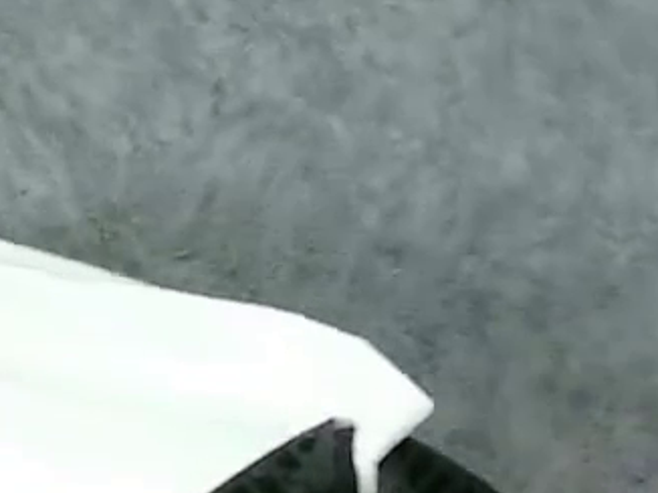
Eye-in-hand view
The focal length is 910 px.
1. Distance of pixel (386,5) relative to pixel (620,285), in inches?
About 2.9 inches.
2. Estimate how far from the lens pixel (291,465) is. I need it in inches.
About 4.7 inches.
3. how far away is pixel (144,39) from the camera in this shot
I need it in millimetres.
About 181 millimetres.
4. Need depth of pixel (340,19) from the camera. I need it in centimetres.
About 18.0 centimetres.
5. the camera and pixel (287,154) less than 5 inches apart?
No.
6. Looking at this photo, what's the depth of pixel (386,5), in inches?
About 7.1 inches.
